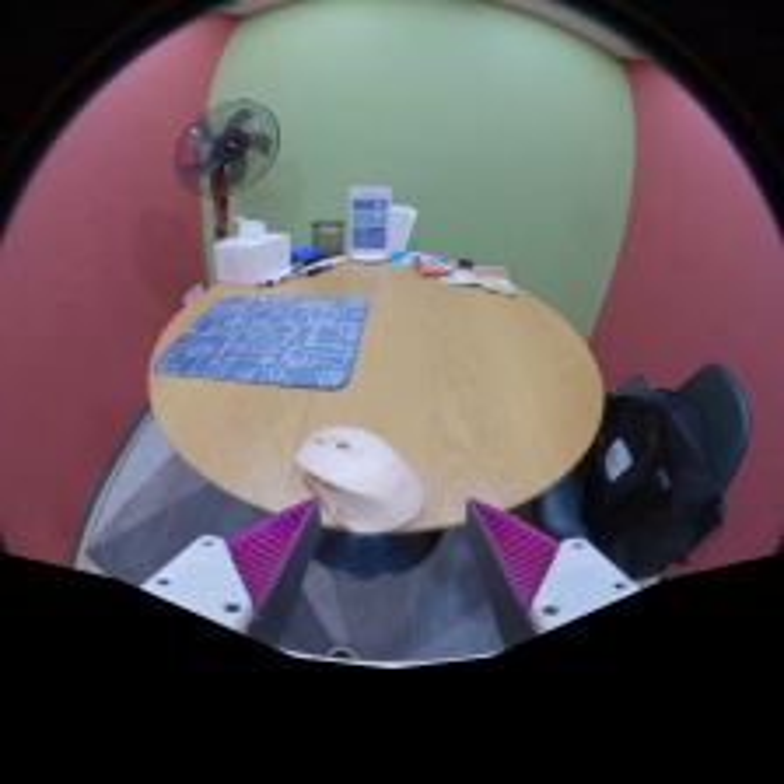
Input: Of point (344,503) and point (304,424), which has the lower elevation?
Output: Point (304,424) is lower.
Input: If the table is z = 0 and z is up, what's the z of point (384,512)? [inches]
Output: It's 0.9 inches up.
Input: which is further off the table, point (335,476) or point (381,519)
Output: It's point (335,476).
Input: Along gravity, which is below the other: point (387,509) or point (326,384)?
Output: Point (326,384) is lower.
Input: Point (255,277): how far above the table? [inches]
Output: It's 0.9 inches up.
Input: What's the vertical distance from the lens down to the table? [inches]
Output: It's 9.0 inches up.
